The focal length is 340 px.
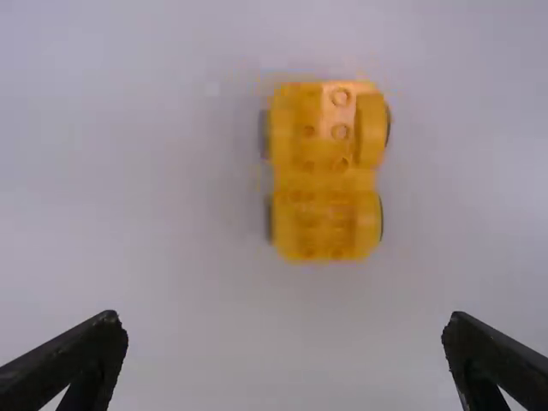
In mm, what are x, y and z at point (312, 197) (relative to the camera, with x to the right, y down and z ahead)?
(16, -6, 175)

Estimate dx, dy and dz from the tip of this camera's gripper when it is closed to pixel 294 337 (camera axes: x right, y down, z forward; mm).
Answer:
(9, 55, 136)

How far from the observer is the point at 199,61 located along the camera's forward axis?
0.18m

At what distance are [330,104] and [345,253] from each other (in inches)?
3.08

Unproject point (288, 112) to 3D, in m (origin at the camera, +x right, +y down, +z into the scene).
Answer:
(0.003, -0.045, 0.155)

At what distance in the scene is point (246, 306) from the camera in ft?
0.73

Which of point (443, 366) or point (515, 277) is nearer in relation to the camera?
point (515, 277)

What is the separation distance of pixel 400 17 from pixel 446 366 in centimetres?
22.8

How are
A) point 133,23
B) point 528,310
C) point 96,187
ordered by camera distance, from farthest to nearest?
1. point 528,310
2. point 96,187
3. point 133,23

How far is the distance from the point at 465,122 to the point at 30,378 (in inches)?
8.18

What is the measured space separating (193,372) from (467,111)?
248 mm

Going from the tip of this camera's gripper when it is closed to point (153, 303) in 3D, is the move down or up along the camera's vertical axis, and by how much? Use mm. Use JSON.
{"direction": "down", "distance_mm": 30}

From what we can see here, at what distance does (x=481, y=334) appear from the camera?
0.08 meters

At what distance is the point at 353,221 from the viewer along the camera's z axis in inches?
6.92

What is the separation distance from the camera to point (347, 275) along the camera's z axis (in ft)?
0.70

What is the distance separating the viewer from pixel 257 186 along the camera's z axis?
0.648ft

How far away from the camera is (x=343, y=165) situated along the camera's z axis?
0.17 metres

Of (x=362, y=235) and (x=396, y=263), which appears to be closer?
(x=362, y=235)

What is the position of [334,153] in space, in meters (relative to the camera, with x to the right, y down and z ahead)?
(0.027, -0.028, 0.168)

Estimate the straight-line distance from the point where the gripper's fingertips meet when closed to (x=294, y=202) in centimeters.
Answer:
8.8

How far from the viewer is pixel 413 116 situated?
183mm

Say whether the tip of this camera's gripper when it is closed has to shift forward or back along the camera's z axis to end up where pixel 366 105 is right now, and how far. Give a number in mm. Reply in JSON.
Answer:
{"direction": "forward", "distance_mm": 59}

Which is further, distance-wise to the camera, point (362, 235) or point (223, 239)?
point (223, 239)

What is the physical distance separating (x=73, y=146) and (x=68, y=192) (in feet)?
0.09

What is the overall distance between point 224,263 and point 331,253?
7.1 centimetres

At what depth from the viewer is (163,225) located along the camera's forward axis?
0.678 ft

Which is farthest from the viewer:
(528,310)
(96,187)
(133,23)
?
(528,310)
